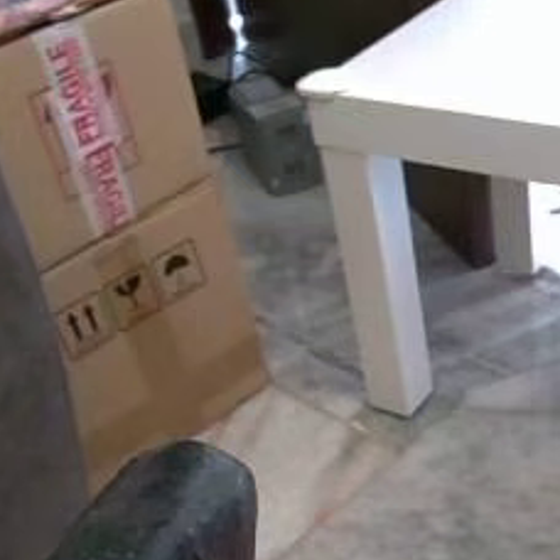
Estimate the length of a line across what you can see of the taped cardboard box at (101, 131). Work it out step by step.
True size ≈ 17.1 cm
Endpoints: (45, 25), (145, 212)
Size in pixels = √((145 − 45)² + (212 − 25)²) = 212 px
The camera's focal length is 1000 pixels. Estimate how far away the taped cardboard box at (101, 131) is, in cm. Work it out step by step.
Depth = focal length × true size / size in pixels = 1000 × 17.1 / 212 = 80.7 cm
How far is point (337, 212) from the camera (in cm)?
88.3
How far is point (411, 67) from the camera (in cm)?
82.2
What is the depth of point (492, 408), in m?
1.013
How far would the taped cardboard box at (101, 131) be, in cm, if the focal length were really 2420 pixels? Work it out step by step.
Depth = focal length × true size / size in pixels = 2420 × 17.1 / 212 = 195.2 cm
